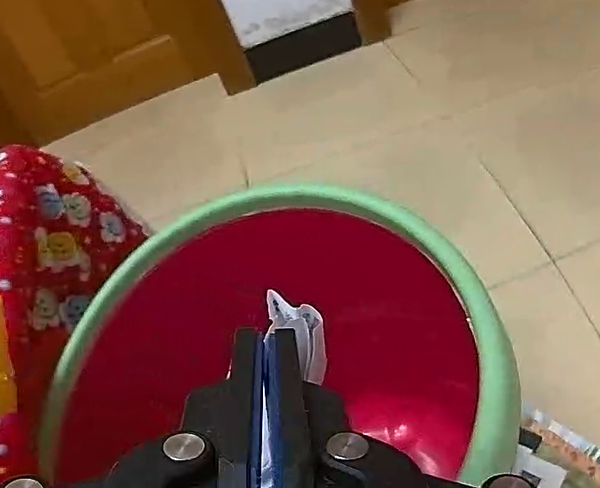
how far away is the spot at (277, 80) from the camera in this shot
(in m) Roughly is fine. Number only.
1.52

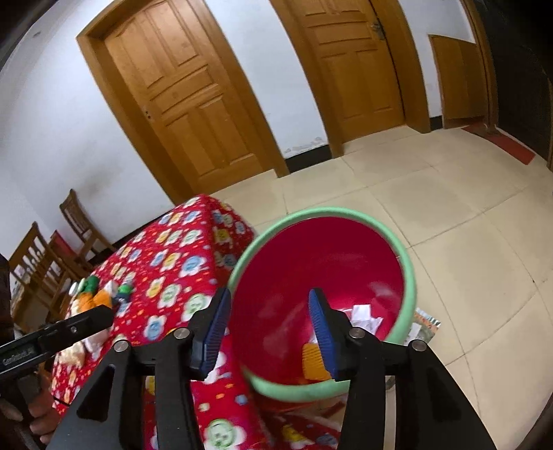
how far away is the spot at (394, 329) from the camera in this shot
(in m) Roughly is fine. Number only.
0.14

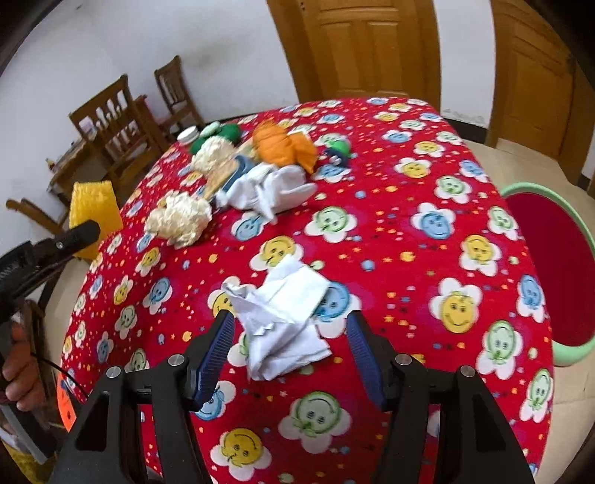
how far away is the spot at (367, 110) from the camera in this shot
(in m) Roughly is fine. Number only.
0.30

